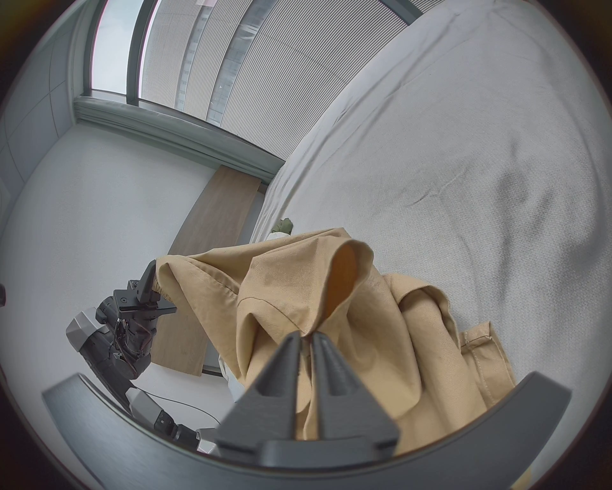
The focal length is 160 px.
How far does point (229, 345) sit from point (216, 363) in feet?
3.10

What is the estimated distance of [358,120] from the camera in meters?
0.37

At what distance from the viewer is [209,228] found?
1.02 metres

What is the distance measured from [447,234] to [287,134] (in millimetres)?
1308

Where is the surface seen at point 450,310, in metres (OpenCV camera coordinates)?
(0.122, 0.054, 0.105)

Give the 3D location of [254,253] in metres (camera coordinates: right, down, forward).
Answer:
(-0.053, 0.008, 0.167)

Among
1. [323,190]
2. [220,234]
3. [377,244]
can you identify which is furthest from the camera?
[220,234]

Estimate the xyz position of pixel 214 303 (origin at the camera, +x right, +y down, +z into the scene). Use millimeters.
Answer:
(-88, 56, 142)

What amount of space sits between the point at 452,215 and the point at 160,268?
322 millimetres

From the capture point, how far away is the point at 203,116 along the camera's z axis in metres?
0.99

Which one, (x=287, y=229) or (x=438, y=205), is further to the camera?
(x=287, y=229)

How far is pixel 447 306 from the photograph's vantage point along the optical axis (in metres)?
0.10

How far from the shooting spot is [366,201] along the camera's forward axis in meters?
0.25

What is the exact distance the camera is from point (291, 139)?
3.708 ft

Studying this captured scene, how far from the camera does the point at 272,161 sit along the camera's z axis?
4.046ft

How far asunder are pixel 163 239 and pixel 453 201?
4.268ft

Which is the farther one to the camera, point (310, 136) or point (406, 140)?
point (310, 136)

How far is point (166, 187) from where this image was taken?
0.99 metres

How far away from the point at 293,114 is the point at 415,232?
1.23 m

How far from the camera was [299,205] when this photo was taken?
0.52 metres

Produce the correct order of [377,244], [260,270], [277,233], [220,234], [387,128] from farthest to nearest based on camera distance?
[220,234] → [277,233] → [387,128] → [377,244] → [260,270]

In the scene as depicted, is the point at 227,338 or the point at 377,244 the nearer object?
the point at 227,338

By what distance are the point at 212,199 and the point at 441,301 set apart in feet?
4.38
